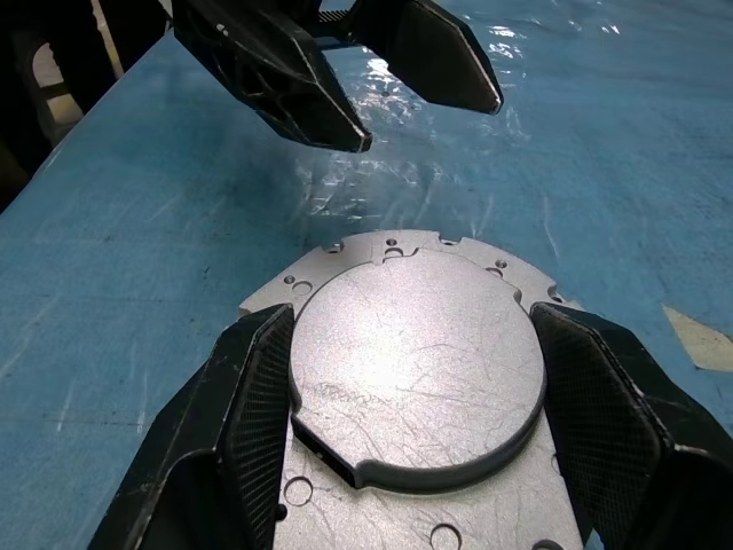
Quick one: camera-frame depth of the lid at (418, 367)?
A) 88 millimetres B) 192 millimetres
A
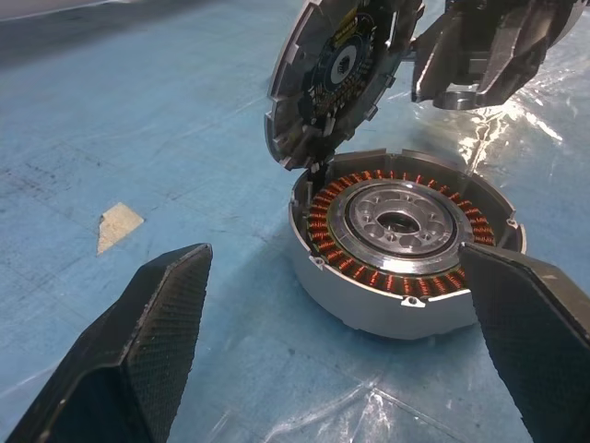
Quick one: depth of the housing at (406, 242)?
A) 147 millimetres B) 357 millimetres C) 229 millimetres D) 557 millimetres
A
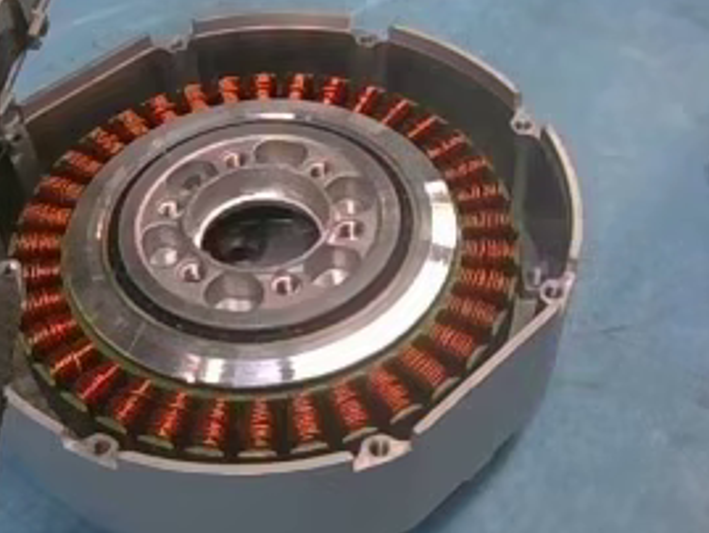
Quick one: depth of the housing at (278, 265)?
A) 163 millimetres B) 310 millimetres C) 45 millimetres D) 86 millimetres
A
